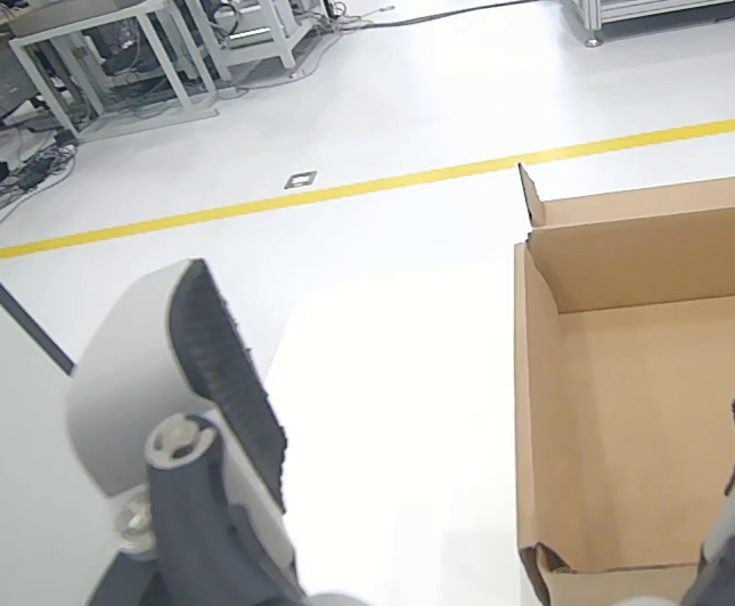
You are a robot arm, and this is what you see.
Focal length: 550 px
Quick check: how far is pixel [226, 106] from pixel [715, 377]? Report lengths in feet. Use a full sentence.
The straight-line distance between pixel [226, 106] and pixel [715, 377] is 11.5 feet.
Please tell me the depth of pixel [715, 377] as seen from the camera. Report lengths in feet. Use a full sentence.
The range from the camera to pixel [715, 377] is 1.0 feet.
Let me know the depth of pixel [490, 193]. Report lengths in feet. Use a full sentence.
The camera sees pixel [490, 193] at a depth of 6.3 feet.
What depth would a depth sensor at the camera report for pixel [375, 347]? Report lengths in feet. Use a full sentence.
From the lens, pixel [375, 347] is about 1.4 feet away.
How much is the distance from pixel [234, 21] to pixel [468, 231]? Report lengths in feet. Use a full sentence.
Pixel [234, 21] and pixel [468, 231] are 8.6 feet apart.
